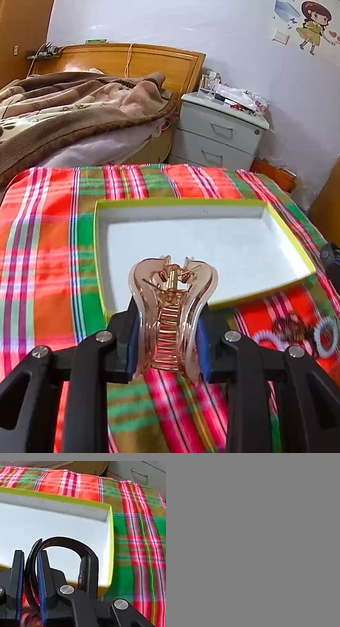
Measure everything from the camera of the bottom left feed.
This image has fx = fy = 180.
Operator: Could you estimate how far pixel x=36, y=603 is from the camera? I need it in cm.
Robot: Roughly 11.2 cm
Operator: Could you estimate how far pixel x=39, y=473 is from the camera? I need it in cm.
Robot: Roughly 38.2 cm
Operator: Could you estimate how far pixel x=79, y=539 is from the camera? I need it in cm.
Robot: Roughly 27.6 cm
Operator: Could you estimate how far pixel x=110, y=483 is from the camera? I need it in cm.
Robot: Roughly 39.9 cm
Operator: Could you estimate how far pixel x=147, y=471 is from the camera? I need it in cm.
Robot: Roughly 80.5 cm
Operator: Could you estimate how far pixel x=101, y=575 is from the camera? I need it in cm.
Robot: Roughly 23.5 cm
